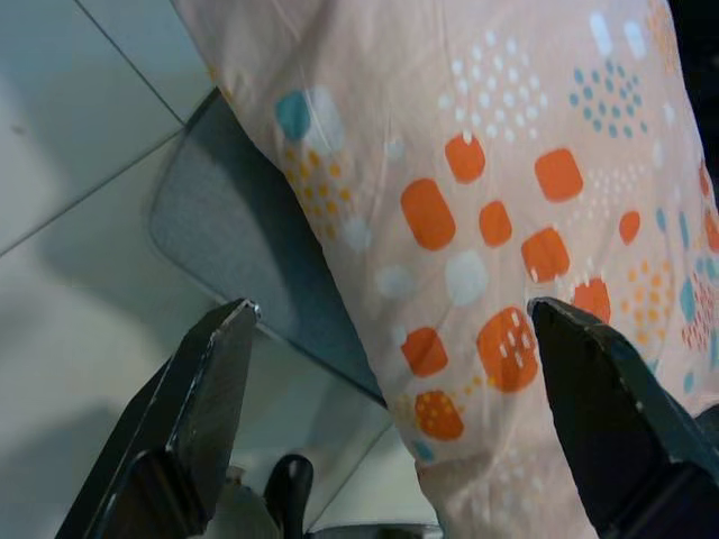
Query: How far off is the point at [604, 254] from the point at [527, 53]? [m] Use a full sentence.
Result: A string stretched from the point at [527, 53] to the point at [604, 254] would measure 0.106 metres.
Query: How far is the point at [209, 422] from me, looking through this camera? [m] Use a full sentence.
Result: The depth of the point at [209, 422] is 0.080 metres.
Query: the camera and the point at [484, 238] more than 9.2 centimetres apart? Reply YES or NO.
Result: YES
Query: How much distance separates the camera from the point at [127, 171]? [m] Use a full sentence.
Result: Along the camera's viewing axis, the point at [127, 171] is 0.587 metres out.
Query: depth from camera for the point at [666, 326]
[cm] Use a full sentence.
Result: The point at [666, 326] has a depth from the camera of 25.8 centimetres.
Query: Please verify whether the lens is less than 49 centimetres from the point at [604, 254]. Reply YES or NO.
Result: YES
